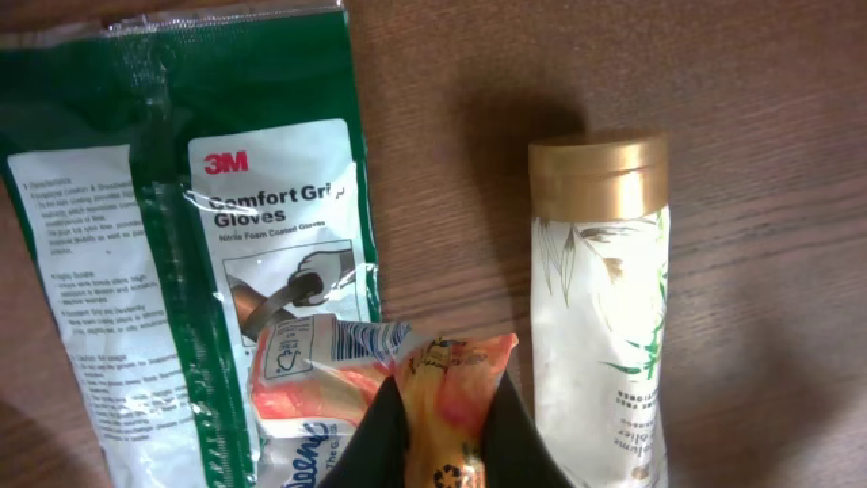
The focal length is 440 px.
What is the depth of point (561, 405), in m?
0.190
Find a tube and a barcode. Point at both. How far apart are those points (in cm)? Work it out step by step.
Tube: pixel (598, 171), depth ≈ 14.4 cm
Barcode: pixel (359, 339), depth ≈ 10.2 cm
Offset in the image plane ≈ 8.4 cm
Depth offset = 14.4 - 10.2 = 4.2 cm
Total distance = sqrt(offset in the image plane^2 + depth offset^2) = sqrt(8.4^2 + 4.2^2) = 9.4 cm
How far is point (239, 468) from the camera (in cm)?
18.4
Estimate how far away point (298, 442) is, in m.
0.101
